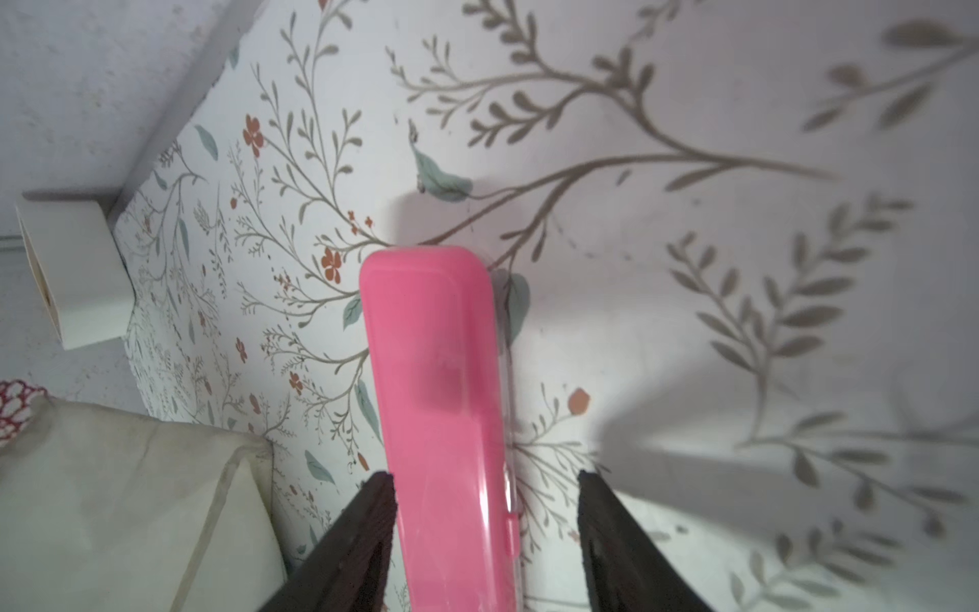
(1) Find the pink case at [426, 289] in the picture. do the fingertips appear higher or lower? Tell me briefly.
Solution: The fingertips are lower in the picture.
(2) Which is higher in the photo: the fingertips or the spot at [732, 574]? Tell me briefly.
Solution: The fingertips are higher in the photo.
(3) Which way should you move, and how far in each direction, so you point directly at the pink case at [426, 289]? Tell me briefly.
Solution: You'd go 1.8 centimetres to the left and 4.6 centimetres up.
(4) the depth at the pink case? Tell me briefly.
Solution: Maybe 9.9 centimetres.
